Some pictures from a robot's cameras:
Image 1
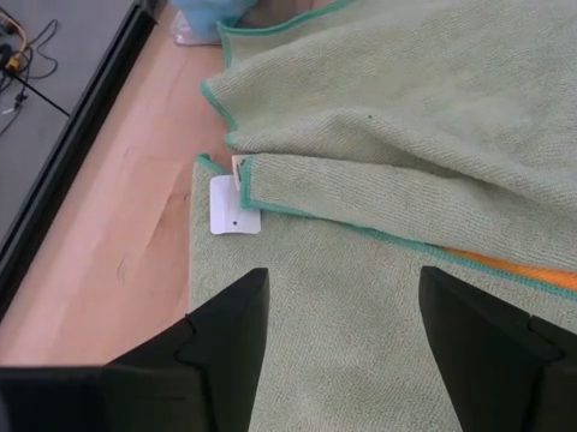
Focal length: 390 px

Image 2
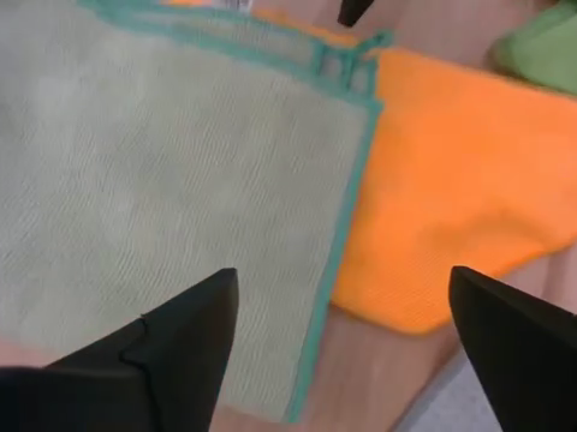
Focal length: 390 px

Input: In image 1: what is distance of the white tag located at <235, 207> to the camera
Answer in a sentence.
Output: The depth of the white tag located at <235, 207> is 0.270 metres.
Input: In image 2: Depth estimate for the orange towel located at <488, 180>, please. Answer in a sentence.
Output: From where the picture was taken, the orange towel located at <488, 180> is about 0.209 metres away.
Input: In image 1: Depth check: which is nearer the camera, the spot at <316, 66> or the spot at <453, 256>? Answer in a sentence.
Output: Comparing the spot at <316, 66> with the spot at <453, 256>, the nearer to the camera is the spot at <453, 256>.
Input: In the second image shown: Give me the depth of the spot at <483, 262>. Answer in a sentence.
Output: As far as I can tell, the spot at <483, 262> is 0.197 metres from the camera.
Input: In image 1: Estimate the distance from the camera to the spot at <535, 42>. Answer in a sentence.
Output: The spot at <535, 42> appears at a camera distance of 0.232 metres.
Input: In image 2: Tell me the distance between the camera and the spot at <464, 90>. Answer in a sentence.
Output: Relative to the camera, the spot at <464, 90> sits at a depth of 0.225 metres.
